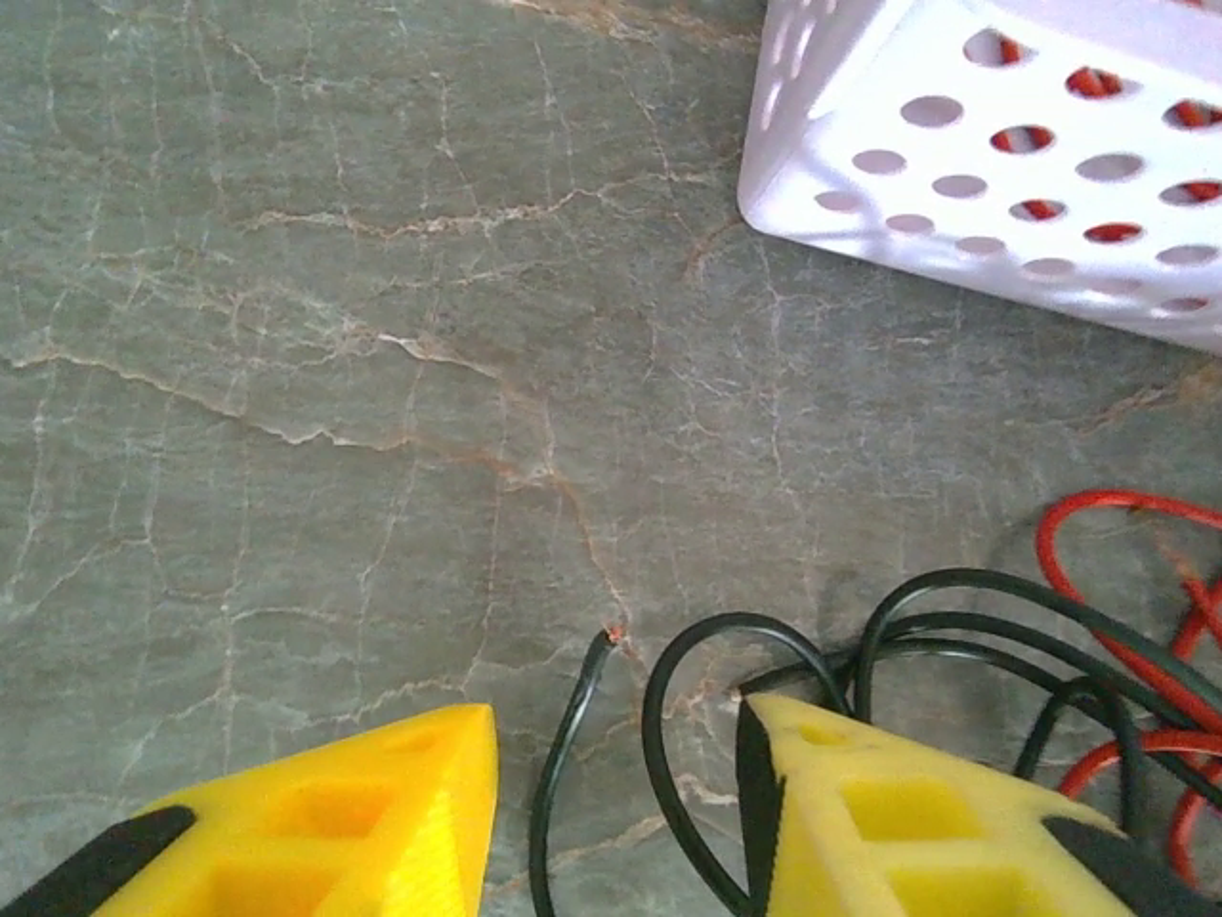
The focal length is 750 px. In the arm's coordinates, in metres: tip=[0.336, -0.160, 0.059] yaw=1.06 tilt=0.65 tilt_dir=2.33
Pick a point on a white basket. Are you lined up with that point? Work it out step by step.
White basket: at (1020, 151)
Spot straight below the gripper: (558, 689)
Gap right in the image ~ 0.062 m
Gap up in the image ~ 0.082 m
Image right, in the arm's axes = (cos(yaw), sin(yaw)) = (cos(1.06), sin(1.06)) = (0.489, 0.872)
Image up, in the arm's axes = (-sin(yaw), cos(yaw)) = (-0.872, 0.489)
Move = gap right * image right + gap up * image up = 0.062 * (0.489, 0.872) + 0.082 * (-0.872, 0.489) = (-0.041, 0.094) m
Target = tip + move = (0.336, -0.160) + (-0.041, 0.094) = (0.295, -0.066) m
Length of the move = sqrt((-0.041)**2 + 0.094**2) = 0.103 m
Lined up (within 0.02 m)? 0.103 >= 0.02, so no
